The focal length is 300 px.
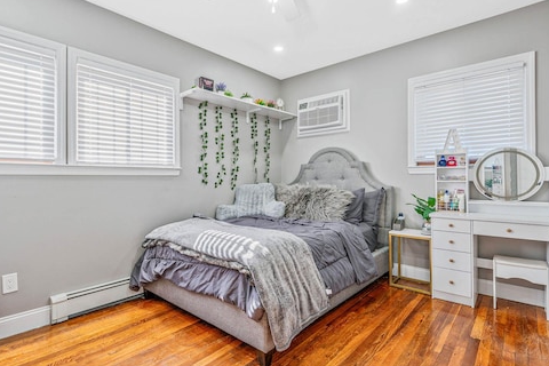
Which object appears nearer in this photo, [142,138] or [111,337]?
[111,337]

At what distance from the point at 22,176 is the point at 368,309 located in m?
2.92

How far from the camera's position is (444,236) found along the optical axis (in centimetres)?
278

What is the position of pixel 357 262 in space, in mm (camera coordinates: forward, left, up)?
(2728, -731, -708)

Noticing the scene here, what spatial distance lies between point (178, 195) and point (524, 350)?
9.90 feet

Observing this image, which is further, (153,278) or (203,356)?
(153,278)

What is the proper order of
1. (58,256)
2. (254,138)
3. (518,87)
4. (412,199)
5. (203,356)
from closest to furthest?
(203,356) < (58,256) < (518,87) < (412,199) < (254,138)

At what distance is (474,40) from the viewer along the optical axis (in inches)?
119

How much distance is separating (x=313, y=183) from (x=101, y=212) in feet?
8.05

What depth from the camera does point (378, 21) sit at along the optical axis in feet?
9.56

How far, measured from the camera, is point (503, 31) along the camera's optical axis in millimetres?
2864

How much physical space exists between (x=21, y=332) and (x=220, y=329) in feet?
4.73

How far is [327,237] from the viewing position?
2550mm

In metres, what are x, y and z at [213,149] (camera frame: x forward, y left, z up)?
(3.55, 0.73, 0.40)

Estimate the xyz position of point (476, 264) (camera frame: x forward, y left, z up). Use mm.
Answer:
(2876, -1857, -756)

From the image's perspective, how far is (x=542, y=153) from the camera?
2.71m

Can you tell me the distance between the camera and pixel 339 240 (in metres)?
2.65

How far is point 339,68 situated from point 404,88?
35.4 inches

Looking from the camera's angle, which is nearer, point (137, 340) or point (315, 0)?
point (137, 340)

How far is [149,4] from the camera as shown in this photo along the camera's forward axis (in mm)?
2589

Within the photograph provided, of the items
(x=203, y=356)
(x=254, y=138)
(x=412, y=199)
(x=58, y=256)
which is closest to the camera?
(x=203, y=356)

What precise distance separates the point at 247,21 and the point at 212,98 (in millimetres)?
883

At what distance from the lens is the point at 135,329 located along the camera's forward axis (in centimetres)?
223
